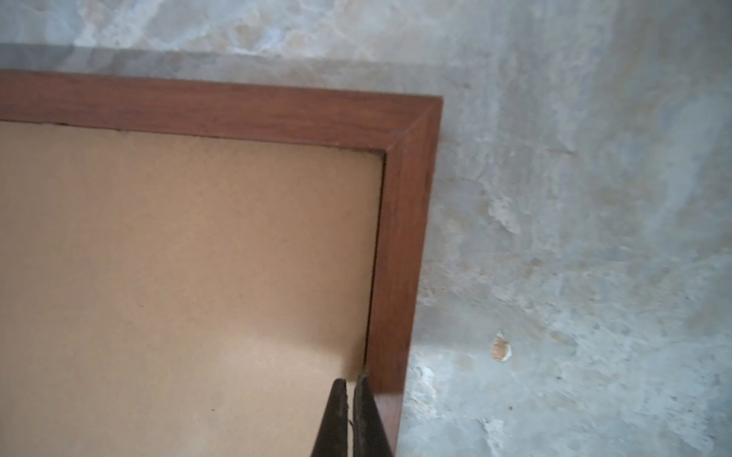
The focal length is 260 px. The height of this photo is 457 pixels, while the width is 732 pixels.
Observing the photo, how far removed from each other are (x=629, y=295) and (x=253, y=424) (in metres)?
0.17

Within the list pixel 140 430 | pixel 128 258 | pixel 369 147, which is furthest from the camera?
pixel 140 430

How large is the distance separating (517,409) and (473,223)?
7.9cm

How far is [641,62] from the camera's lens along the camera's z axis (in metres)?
0.08

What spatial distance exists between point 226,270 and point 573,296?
13.7 cm

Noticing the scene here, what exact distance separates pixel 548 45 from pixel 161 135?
0.449ft

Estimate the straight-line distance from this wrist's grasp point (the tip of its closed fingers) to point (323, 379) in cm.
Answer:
2.3

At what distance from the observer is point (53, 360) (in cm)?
12.9

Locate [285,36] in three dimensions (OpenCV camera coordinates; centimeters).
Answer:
(-2.4, -6.8, 8.9)

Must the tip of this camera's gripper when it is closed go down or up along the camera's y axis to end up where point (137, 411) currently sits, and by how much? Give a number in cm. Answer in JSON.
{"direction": "down", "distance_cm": 2.8}

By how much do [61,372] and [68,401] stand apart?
0.055 feet

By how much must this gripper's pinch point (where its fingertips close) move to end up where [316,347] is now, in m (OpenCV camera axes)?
(-0.015, -0.010, 0.015)

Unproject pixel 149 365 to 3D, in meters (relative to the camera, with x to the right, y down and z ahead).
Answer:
(-0.097, 0.053, 0.121)

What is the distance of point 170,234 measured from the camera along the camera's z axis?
4.08 inches

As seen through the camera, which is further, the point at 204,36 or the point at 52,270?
the point at 52,270

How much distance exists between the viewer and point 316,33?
8.8cm

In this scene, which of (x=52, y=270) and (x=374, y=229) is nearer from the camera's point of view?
(x=374, y=229)

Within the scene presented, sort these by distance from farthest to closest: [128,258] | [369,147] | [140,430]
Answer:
[140,430], [128,258], [369,147]

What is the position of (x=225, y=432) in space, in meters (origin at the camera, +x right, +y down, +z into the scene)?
(-0.063, 0.086, 0.126)

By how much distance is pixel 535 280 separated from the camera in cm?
9.8

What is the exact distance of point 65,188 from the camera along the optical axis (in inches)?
4.13

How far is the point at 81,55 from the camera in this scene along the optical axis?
0.10 m

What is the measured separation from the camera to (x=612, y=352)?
100 mm

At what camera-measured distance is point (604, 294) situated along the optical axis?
0.10 meters

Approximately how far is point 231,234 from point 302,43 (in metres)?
0.07

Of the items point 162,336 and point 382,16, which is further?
point 162,336

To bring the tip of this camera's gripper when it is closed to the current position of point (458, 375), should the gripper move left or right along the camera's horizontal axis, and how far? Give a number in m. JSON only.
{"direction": "right", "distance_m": 0.045}
